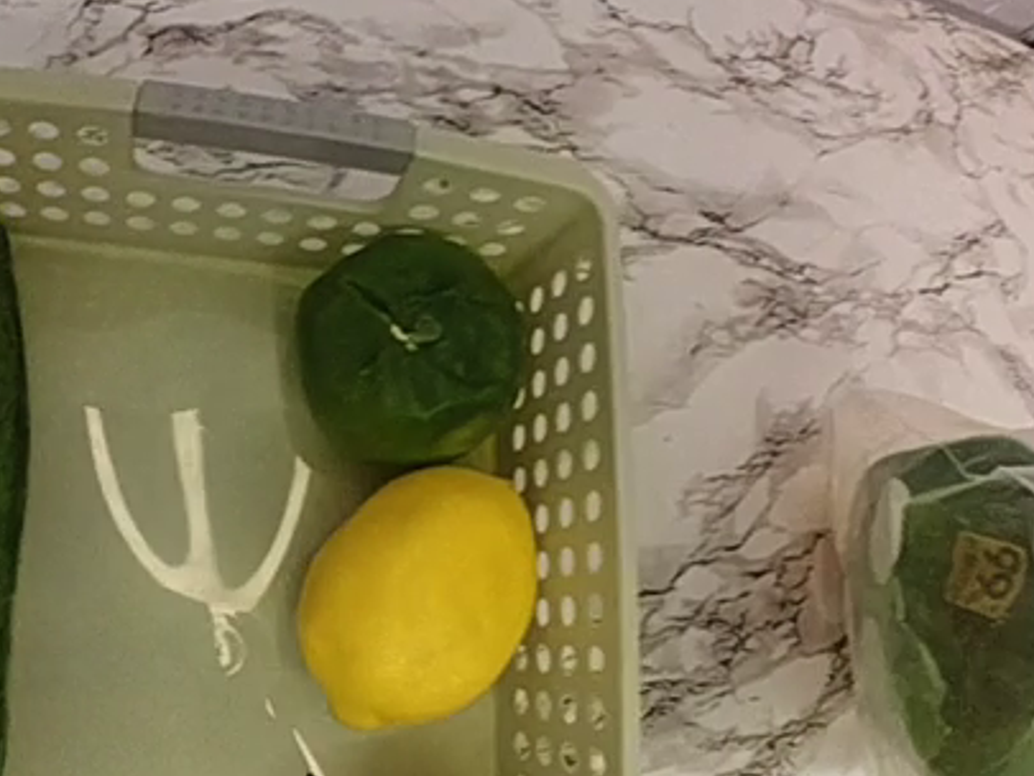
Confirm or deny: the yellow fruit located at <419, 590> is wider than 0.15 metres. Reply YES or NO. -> NO.
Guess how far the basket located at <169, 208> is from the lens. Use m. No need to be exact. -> Approx. 0.25 metres.
